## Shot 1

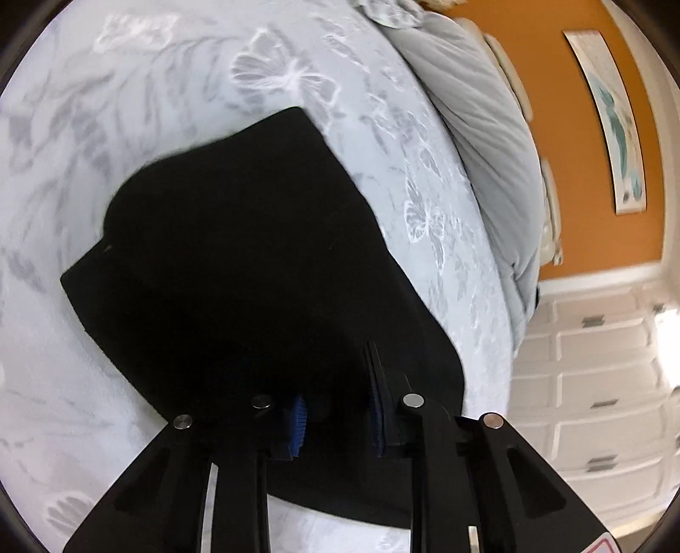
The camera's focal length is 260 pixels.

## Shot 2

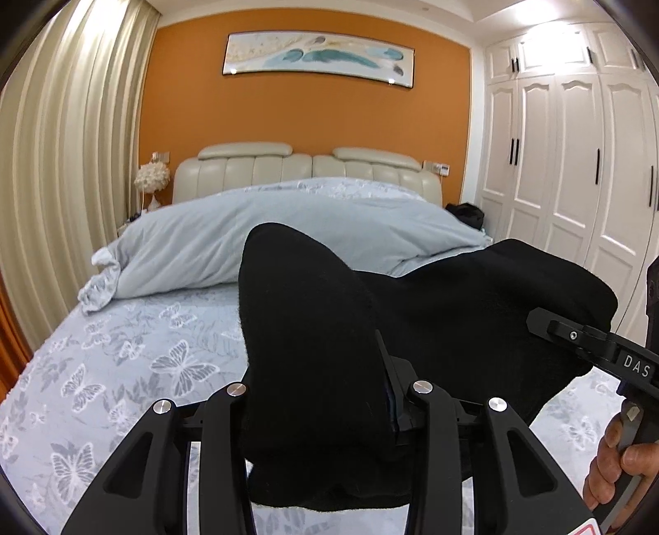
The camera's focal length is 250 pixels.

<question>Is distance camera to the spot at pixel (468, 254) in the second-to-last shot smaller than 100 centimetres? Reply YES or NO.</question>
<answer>YES</answer>
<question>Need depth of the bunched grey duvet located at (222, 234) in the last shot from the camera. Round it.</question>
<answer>Somewhere near 65 centimetres.</answer>
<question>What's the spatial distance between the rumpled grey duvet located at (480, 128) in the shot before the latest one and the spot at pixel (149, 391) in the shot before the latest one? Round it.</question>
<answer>My estimate is 85 centimetres.</answer>
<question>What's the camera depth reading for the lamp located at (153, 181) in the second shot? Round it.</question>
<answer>Roughly 142 centimetres from the viewpoint.</answer>
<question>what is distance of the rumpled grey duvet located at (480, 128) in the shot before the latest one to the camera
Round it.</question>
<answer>It's about 58 centimetres away.</answer>
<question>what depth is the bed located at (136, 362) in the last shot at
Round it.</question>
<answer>Its depth is about 41 centimetres.</answer>
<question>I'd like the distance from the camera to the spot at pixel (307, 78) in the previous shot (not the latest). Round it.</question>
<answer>That's 19 centimetres.</answer>
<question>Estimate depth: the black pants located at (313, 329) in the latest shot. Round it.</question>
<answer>Estimated at 9 centimetres.</answer>
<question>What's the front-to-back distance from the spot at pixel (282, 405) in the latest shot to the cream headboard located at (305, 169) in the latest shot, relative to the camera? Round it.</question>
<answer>About 145 centimetres.</answer>
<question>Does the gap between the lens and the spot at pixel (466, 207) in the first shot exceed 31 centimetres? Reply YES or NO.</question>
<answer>YES</answer>
